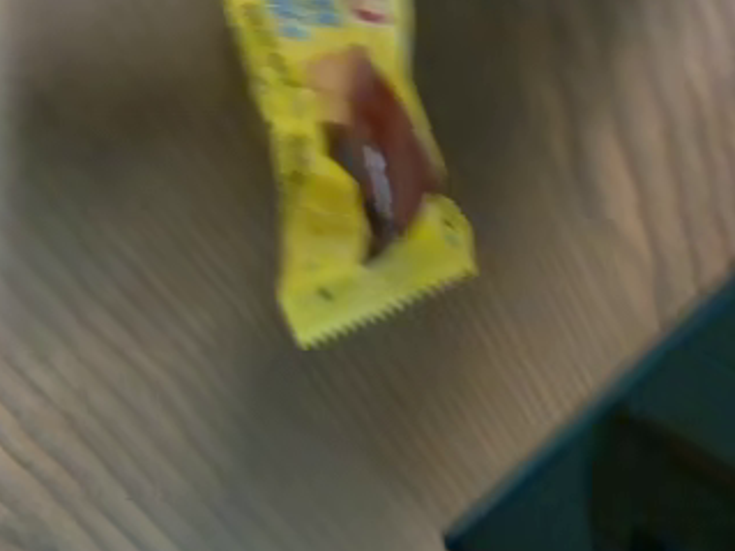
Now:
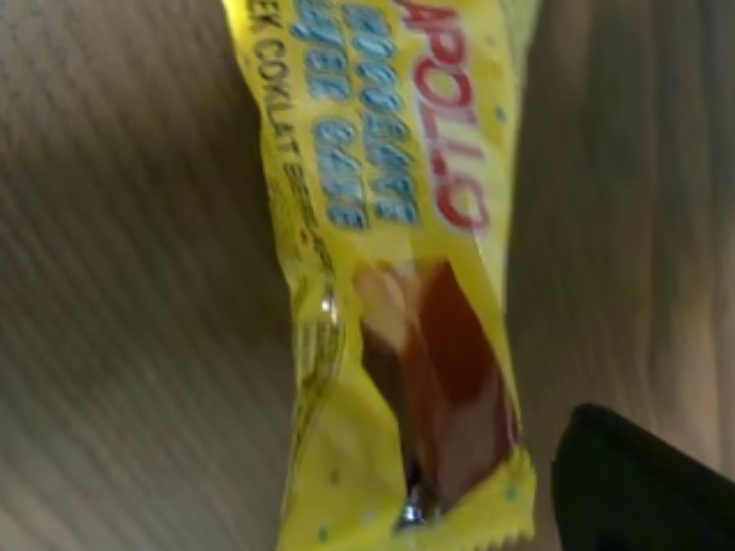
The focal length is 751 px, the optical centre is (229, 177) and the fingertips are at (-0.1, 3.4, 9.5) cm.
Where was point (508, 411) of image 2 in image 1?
[421, 150]
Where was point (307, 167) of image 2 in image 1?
[259, 2]
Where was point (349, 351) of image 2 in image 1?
[315, 150]
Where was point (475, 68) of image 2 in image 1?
out of view
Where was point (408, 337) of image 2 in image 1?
[348, 108]
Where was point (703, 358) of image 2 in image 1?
[615, 163]
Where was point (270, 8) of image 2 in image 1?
out of view
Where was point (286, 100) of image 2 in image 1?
out of view
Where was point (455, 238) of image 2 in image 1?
[367, 29]
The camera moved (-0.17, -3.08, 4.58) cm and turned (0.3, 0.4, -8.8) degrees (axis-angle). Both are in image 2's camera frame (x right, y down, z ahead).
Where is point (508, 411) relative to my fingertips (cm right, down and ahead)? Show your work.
Match in image 1: (421, 150)
Lens distortion: small
With the camera's turn undone = (421, 150) rotated by (-0.3, -0.4, 8.8) degrees = (417, 183)
Parallax in y = 183 - 411 = -228 px
Pixels from centre = 183 - 177 = 6 px
Depth = (focal length * move down - pixels from centre * move ahead) / parallax = (751 * (-3.08) - 6 * 4.58) / (-228) = (-2313.08 - 27.48) / (-228) = -2340.56 / (-228) = 10.3 cm
Right of the camera = (x - centre x) * depth / focal length = (508 - 229) * 10.3 / 751 = 3.8 cm
Down from the camera = (y - centre y) * depth / focal length = (411 - 177) * 10.3 / 751 = 3.2 cm
From the fingertips = (right, down, depth) - fingertips = (3.8, 3.2, 10.3) - (-0.1, 3.4, 9.5) = (3.9, -0.2, 0.8) cm
Between the fingers? maybe
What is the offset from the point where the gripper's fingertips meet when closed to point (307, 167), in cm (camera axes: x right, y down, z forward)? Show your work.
Match in image 1: (259, 2)
Lens distortion: small
With the camera's turn undone = (259, 2) rotated by (-0.3, -0.4, 8.8) degrees = (280, 12)
Parallax in y = 12 - 167 = -155 px
Pixels from centre = 12 - 177 = -165 px
Depth = (focal length * move down - pixels from centre * move ahead) / parallax = (751 * (-3.08) - (-165) * 4.58) / (-155) = (-2313.08 - (-755.7)) / (-155) = -1557.38 / (-155) = 10.0 cm
Right of the camera = (x - centre x) * depth / focal length = (307 - 229) * 10.0 / 751 = 1.0 cm
Down from the camera = (y - centre y) * depth / focal length = (167 - 177) * 10.0 / 751 = -0.1 cm
From the fingertips = (right, down, depth) - fingertips = (1.0, -0.1, 10.0) - (-0.1, 3.4, 9.5) = (1.1, -3.5, 0.5) cm
Between the fingers? no
